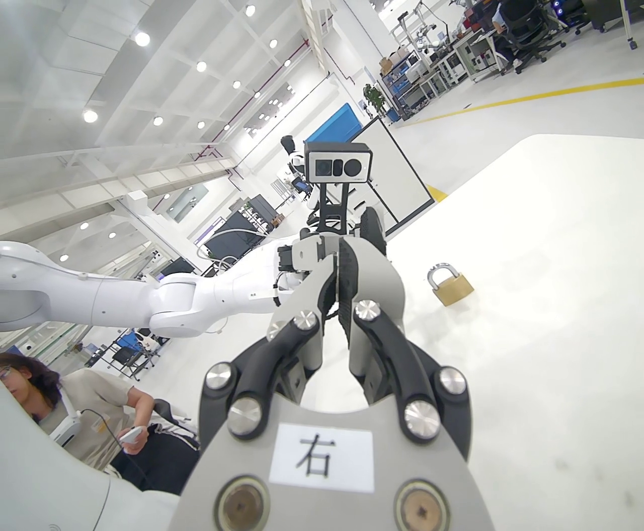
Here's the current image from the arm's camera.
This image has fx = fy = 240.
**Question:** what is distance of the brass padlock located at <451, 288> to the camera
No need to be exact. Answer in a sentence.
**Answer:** I'd estimate 0.3 m.

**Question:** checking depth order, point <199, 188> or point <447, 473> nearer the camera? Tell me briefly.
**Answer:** Point <447, 473>, it seems.

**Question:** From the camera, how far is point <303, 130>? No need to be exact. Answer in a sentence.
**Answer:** Its depth is about 6.3 m.

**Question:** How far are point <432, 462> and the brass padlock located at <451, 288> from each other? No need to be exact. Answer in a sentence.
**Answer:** My estimate is 0.3 m.

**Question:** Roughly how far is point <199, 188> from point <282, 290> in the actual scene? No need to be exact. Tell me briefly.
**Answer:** Best guess: 7.1 m.

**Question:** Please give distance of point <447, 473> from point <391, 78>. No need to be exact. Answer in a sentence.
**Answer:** My estimate is 7.1 m.

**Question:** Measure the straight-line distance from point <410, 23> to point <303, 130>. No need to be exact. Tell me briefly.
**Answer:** Estimated: 3.4 m.

